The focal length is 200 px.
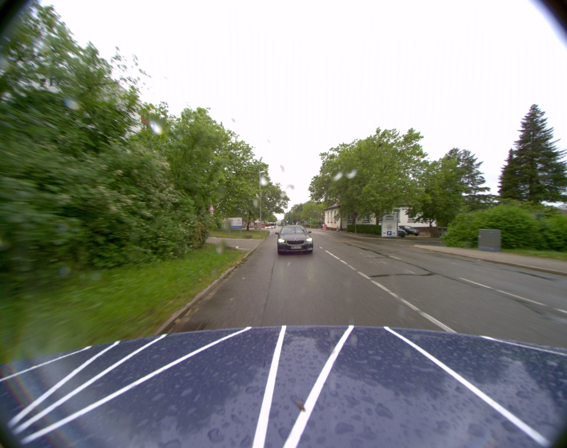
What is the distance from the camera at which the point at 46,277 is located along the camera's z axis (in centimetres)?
385

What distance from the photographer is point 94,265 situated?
532cm

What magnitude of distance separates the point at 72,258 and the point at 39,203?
4.80 ft

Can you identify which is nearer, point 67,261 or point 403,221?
point 67,261

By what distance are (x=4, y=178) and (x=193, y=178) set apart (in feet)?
22.9

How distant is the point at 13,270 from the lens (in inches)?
126

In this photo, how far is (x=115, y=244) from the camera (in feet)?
19.6

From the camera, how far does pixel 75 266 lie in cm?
493

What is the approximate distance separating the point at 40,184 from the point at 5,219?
5.46 feet

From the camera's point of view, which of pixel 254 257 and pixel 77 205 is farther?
pixel 254 257

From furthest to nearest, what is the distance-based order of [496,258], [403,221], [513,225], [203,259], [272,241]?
1. [403,221]
2. [272,241]
3. [513,225]
4. [496,258]
5. [203,259]

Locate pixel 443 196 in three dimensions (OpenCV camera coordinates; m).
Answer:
(16.26, -3.07, 20.38)

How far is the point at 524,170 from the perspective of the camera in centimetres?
2675

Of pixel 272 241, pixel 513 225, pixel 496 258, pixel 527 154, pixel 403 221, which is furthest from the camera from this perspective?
pixel 403 221

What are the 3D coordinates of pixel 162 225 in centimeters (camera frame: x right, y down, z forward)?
(-424, -2, 692)

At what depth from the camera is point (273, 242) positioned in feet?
59.0

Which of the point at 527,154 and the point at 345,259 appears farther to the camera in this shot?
the point at 527,154

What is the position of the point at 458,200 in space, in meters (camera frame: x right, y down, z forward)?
(16.55, -2.44, 18.99)

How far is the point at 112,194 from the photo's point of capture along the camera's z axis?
5.74 metres

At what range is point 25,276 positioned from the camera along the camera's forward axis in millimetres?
3599

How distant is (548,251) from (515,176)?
91.5 ft

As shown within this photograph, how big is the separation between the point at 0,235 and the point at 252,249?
447 inches

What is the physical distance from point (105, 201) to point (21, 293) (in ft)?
6.87
